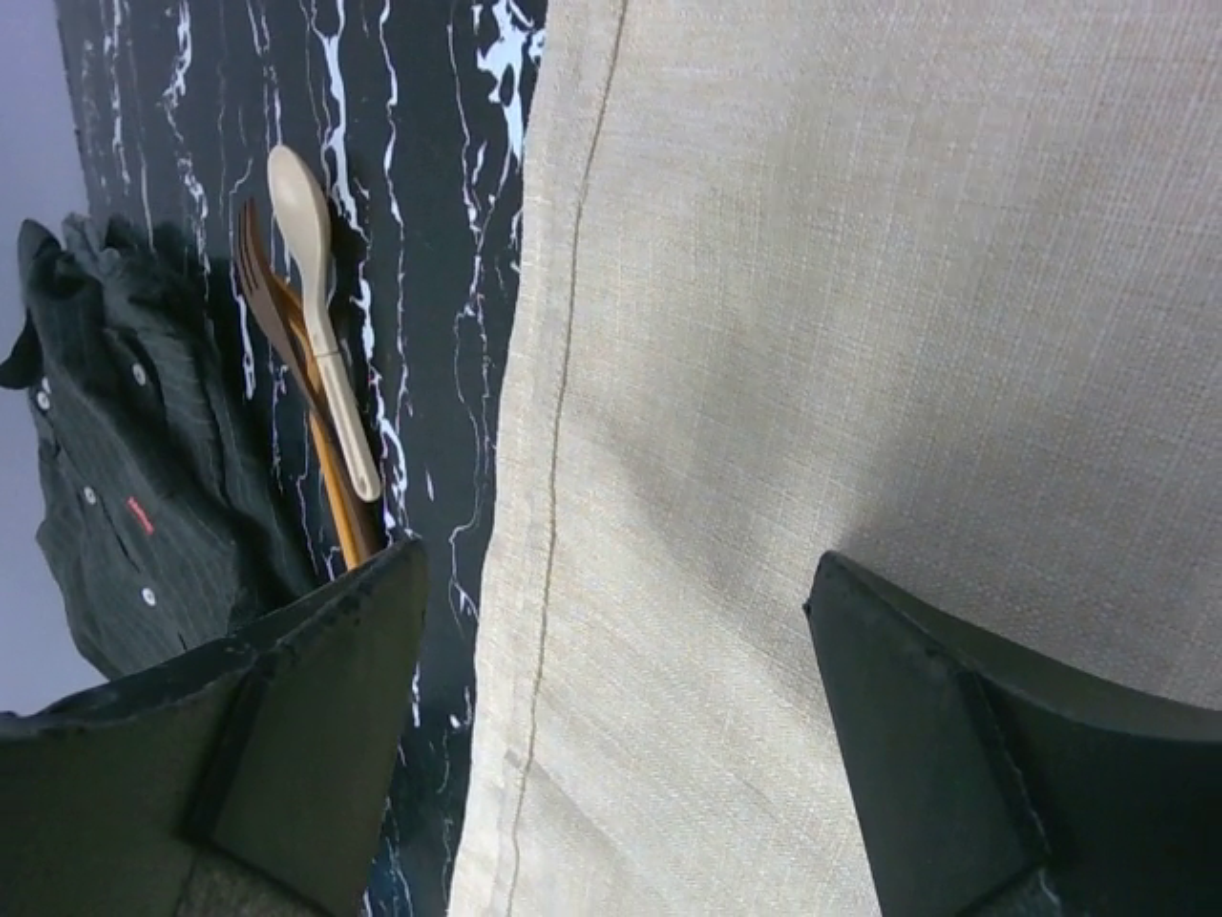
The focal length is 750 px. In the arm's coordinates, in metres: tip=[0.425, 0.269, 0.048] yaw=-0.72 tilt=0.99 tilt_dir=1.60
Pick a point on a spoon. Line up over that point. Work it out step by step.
Spoon: pixel (298, 205)
Where the gripper would land: (713, 530)
Offset right in the image ≈ -0.183 m
Offset up in the image ≈ 0.088 m
Image right, in the arm's axes = (cos(yaw), sin(yaw)) = (cos(-0.72), sin(-0.72)) = (0.752, -0.659)
Image up, in the arm's axes = (-sin(yaw), cos(yaw)) = (0.659, 0.752)
Move = offset right * image right + offset up * image up = -0.183 * (0.752, -0.659) + 0.088 * (0.659, 0.752) = (-0.080, 0.187) m
Target = tip + move = (0.425, 0.269) + (-0.080, 0.187) = (0.345, 0.456) m
Length of the move = sqrt((-0.080)^2 + 0.187^2) = 0.203 m
Lined up already (within 0.02 m)? 0.203 >= 0.02, so no
